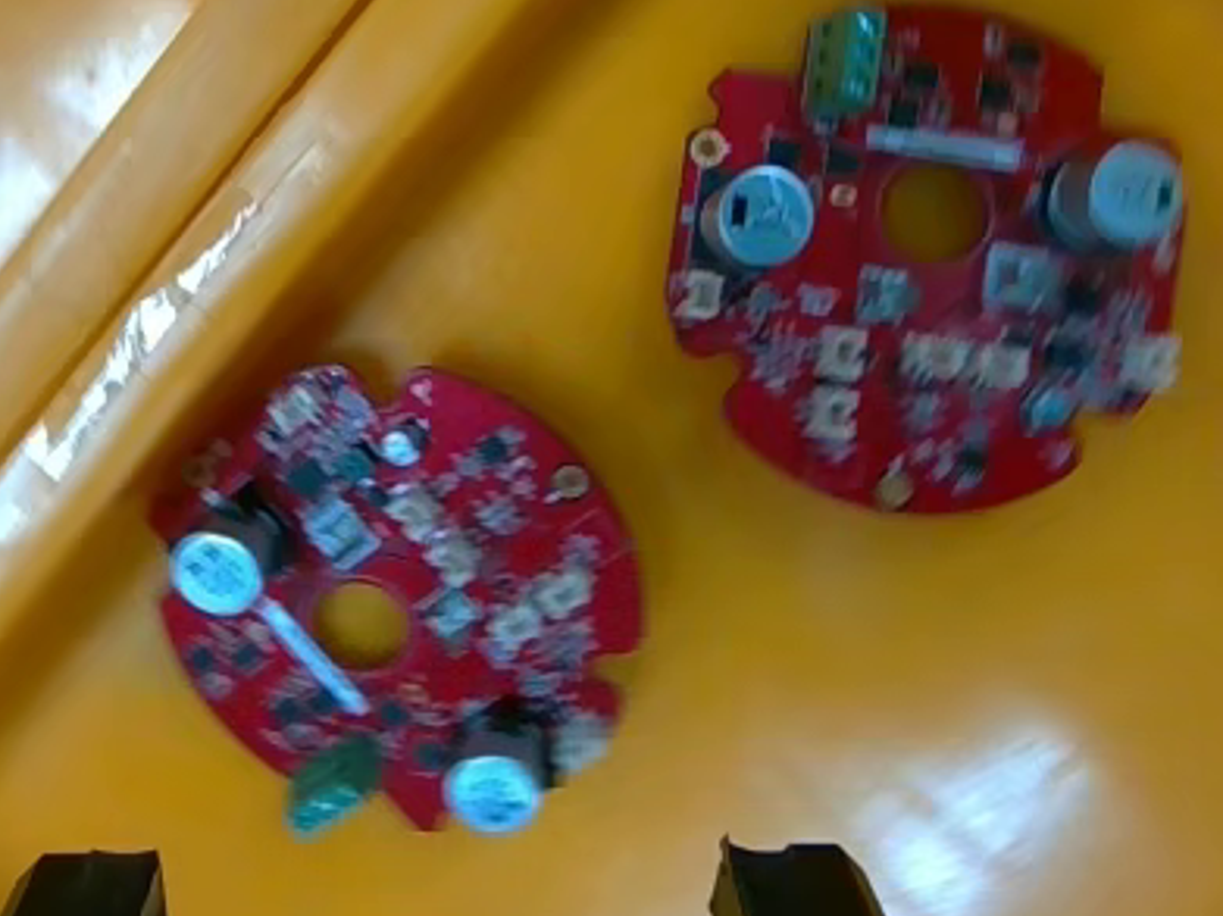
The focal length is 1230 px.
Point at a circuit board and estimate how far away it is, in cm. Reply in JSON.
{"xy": [780, 236], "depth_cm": 20.2}
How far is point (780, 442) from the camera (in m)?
0.219
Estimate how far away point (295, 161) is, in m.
0.163
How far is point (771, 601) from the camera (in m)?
0.239
